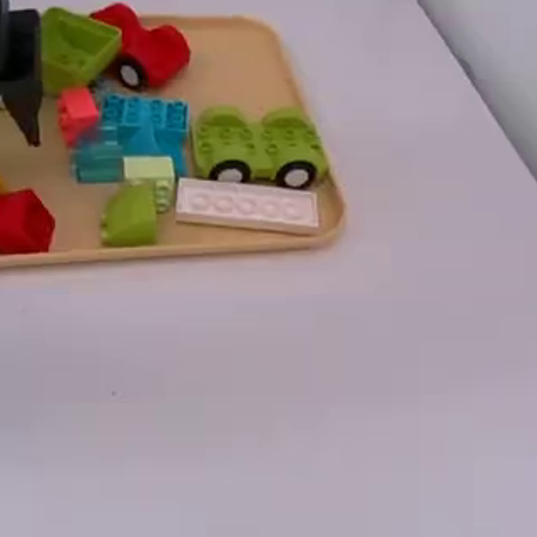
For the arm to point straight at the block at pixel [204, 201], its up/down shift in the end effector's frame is 9 centimetres down.
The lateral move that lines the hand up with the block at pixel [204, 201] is 2 centimetres left.
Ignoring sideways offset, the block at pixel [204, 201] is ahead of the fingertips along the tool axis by 34 centimetres.
